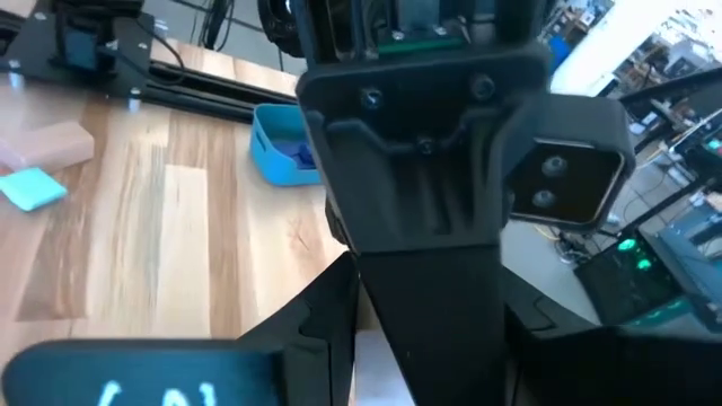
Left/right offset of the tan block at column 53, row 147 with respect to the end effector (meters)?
0.304 meters to the left
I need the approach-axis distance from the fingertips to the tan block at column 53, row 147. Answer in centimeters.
Roughly 24.0 centimeters
